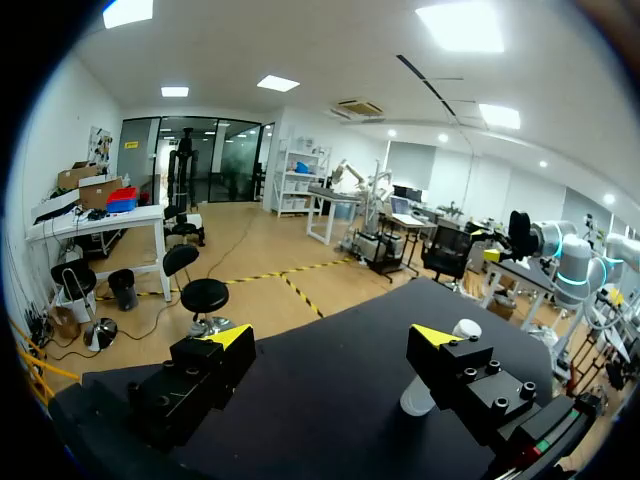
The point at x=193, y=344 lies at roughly 6.8cm from the camera.
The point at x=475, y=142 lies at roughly 292.6cm from the camera.
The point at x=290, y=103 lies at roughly 345.7cm from the camera.
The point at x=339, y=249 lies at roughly 299.4cm from the camera.
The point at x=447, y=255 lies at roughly 211.3cm from the camera.
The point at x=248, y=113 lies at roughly 394.5cm from the camera.
